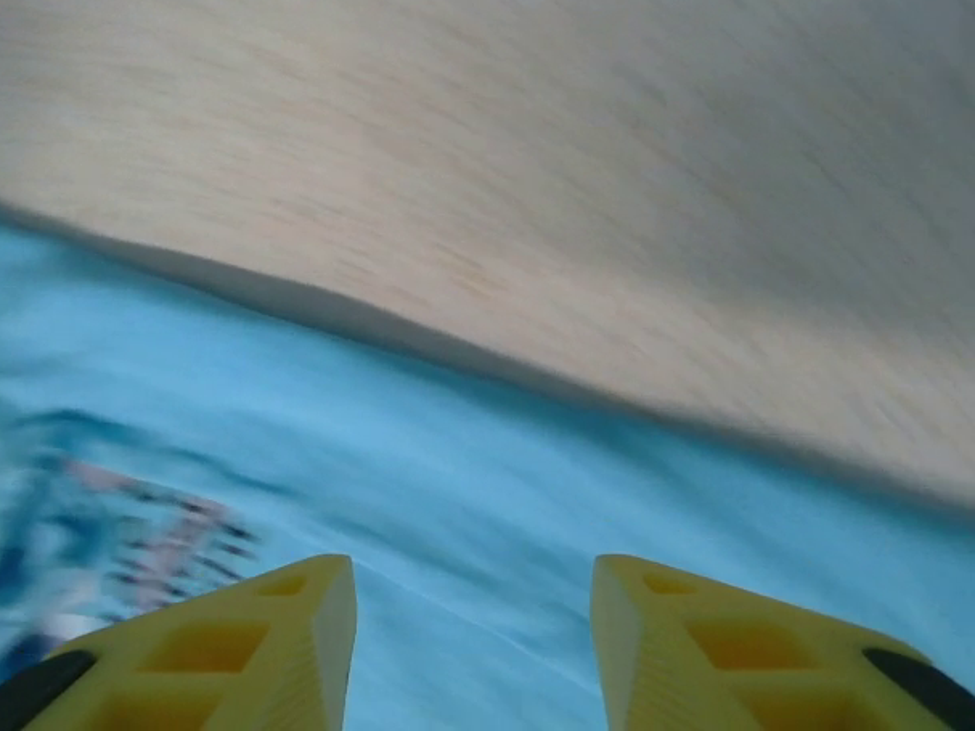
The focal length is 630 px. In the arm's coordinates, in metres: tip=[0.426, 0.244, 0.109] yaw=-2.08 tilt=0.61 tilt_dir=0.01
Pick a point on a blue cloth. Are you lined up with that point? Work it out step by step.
Blue cloth: pixel (130, 410)
Going straight down, the gripper lands at: (572, 493)
Offset right in the image ≈ -0.159 m
Offset up in the image ≈ 0.022 m
Image right, in the arm's axes = (cos(yaw), sin(yaw)) = (cos(-2.08), sin(-2.08)) = (-0.487, -0.873)
Image up, in the arm's axes = (-sin(yaw), cos(yaw)) = (0.873, -0.487)
Move = offset right × image right + offset up × image up = -0.159 × (-0.487, -0.873) + 0.022 × (0.873, -0.487) = (0.097, 0.128) m
Target = tip + move = (0.426, 0.244) + (0.097, 0.128) = (0.523, 0.372) m
Distance to move = √(0.097² + 0.128²) = 0.161 m
Lined up (within 0.02 m)? 0.161 ≥ 0.02, so no
